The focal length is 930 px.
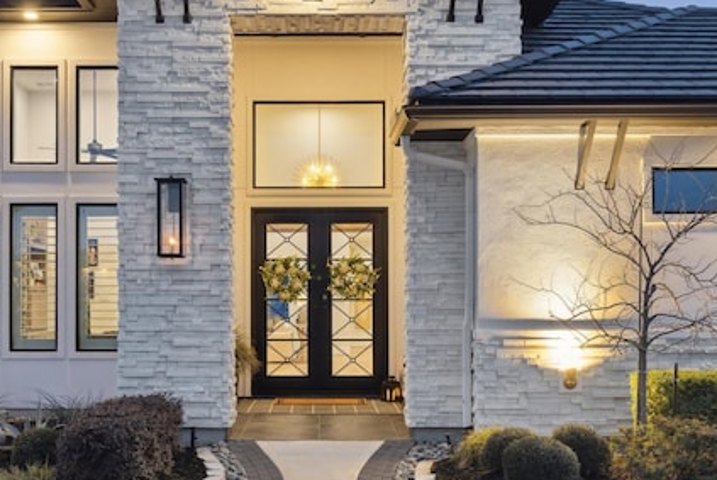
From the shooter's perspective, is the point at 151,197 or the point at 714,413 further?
the point at 151,197

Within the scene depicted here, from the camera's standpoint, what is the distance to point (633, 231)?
9141 millimetres

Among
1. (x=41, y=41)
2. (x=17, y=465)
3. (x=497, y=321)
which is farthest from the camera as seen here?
(x=41, y=41)

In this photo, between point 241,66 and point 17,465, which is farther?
point 241,66

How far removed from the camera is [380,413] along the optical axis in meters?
11.2

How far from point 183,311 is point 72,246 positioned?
2.43 meters

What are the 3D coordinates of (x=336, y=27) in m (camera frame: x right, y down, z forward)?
(-0.25, -2.39, 10.44)

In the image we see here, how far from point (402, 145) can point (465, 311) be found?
6.25ft

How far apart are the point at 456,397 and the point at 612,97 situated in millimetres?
3495

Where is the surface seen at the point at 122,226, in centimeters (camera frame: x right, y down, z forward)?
(-252, -14, 982)

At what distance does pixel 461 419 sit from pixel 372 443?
3.26ft

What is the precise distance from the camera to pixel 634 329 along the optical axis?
9.22 m

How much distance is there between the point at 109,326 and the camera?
11460 mm

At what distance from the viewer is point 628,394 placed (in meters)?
9.36

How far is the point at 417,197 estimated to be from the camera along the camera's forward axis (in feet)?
33.0

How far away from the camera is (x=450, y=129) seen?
9584mm

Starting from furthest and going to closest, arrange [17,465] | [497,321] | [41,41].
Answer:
[41,41]
[497,321]
[17,465]

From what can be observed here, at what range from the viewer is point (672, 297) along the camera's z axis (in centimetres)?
933

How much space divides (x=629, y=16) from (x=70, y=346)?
855 centimetres

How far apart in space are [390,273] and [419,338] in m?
2.61

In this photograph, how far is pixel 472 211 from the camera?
9.67 meters

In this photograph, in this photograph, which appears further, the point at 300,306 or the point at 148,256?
the point at 300,306

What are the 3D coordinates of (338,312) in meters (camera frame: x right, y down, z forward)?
(-0.28, 0.98, 12.57)
